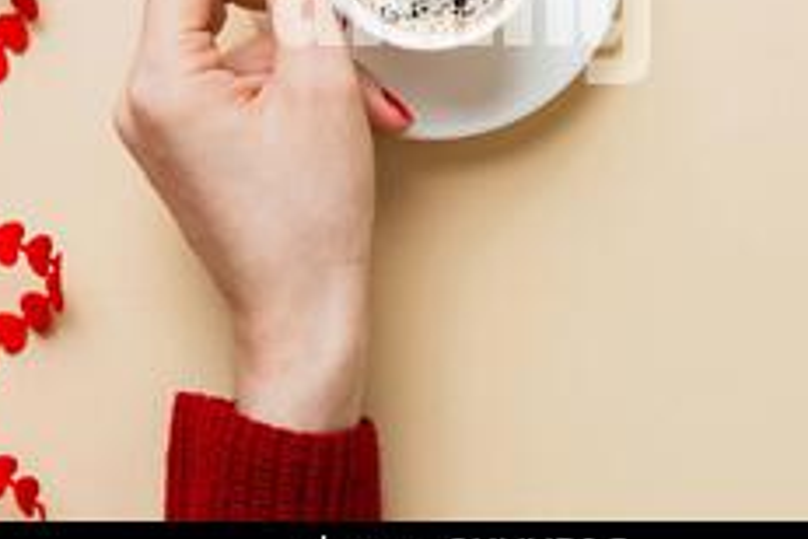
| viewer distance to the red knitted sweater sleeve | 36 in |
